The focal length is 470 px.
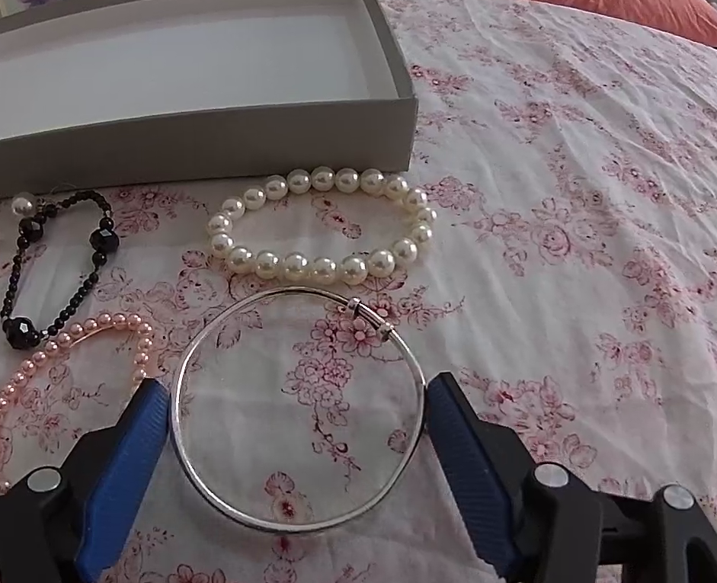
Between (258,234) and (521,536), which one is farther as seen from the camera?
(258,234)

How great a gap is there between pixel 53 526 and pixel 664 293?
0.20m

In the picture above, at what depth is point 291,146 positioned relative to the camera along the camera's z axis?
0.17 metres

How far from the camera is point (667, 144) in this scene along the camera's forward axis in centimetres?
22.1

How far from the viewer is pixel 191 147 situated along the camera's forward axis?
16.2 centimetres

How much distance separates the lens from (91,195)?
0.16 meters

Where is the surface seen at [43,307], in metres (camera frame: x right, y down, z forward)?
(-0.109, 0.007, 0.138)

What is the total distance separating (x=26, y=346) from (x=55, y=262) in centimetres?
3.8

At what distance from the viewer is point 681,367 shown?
0.14 m

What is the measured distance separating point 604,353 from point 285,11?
289 mm

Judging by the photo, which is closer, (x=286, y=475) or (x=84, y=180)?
(x=286, y=475)

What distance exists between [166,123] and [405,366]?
117mm

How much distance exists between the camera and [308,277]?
150 mm

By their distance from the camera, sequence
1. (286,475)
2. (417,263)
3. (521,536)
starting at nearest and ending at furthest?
(521,536) < (286,475) < (417,263)

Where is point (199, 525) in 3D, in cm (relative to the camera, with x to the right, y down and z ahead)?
(-3.9, 6.1, 10.5)

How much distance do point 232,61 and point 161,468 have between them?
0.718ft

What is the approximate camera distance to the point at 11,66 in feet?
0.82

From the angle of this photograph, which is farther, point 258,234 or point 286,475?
point 258,234

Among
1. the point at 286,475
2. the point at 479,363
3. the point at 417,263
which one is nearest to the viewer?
the point at 286,475

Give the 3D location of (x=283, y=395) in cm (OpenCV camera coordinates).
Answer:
(-2.0, 2.9, 12.8)

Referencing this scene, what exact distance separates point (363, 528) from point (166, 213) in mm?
131

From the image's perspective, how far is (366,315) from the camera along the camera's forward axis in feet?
0.48

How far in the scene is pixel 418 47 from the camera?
0.26 m
